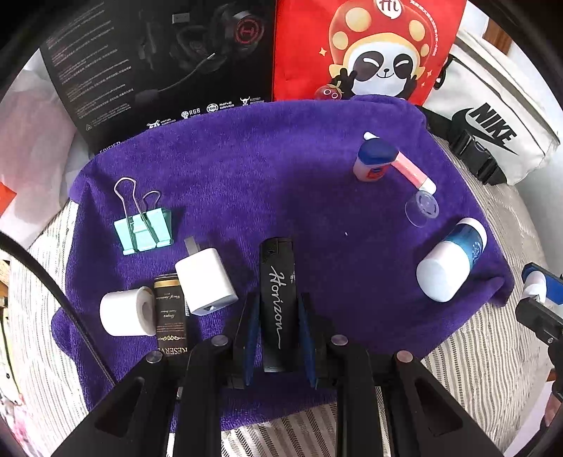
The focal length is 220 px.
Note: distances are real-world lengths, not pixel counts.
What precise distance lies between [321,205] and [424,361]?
0.478 ft

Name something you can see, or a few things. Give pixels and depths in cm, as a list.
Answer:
- purple towel (246, 169): 16.5 cm

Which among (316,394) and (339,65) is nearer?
(316,394)

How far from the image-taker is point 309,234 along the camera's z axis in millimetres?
146

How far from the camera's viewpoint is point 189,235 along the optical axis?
14.2 cm

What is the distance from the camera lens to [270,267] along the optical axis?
123 millimetres

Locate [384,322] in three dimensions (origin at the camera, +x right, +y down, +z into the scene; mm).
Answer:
(70, 52, 123)

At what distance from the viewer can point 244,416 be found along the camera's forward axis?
0.303 ft

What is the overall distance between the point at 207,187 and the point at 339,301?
0.126 m

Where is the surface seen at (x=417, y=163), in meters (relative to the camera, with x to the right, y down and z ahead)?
(0.146, -0.085, 0.180)

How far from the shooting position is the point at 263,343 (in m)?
0.110

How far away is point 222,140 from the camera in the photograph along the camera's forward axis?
0.162m

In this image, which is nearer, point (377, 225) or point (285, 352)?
point (285, 352)

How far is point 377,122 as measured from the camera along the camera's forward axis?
7.06 inches

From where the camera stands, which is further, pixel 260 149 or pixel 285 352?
pixel 260 149

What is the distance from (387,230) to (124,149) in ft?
0.740

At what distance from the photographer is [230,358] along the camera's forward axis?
0.074 meters

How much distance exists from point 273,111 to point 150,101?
118mm
